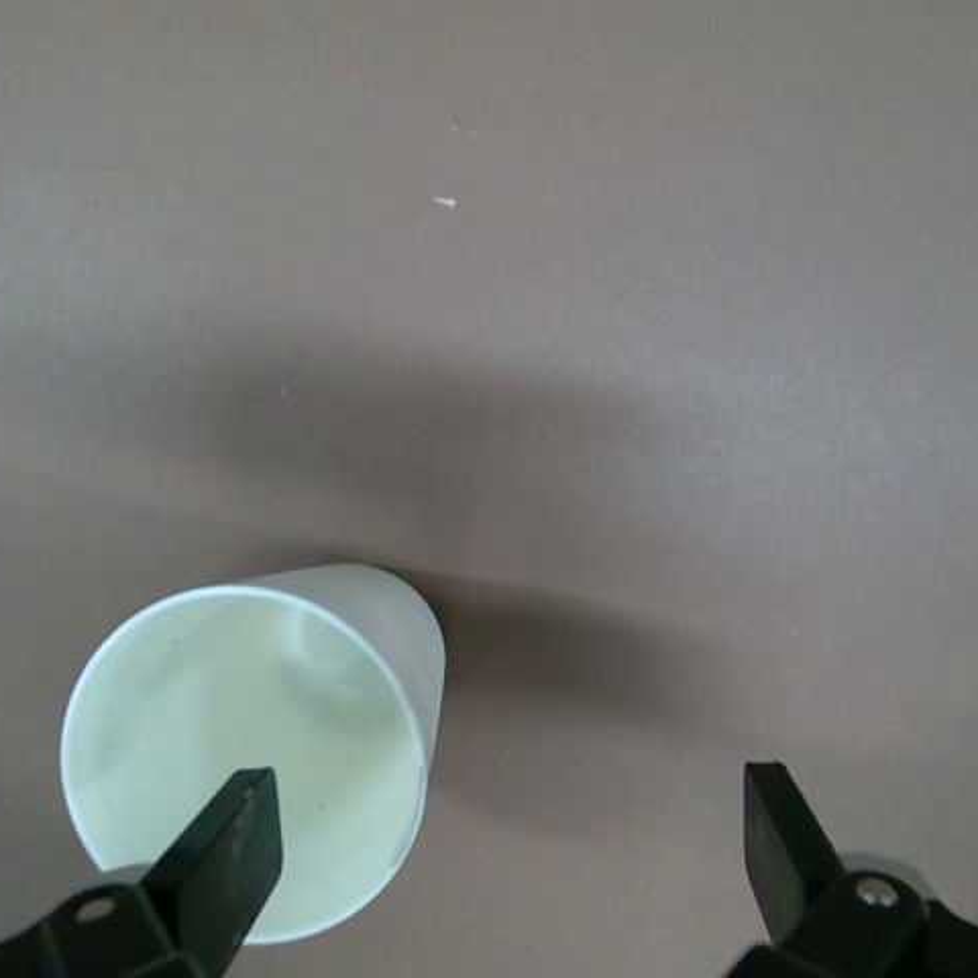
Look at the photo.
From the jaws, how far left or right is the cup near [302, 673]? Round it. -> 7 cm left
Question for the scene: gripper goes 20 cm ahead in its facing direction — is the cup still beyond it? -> no
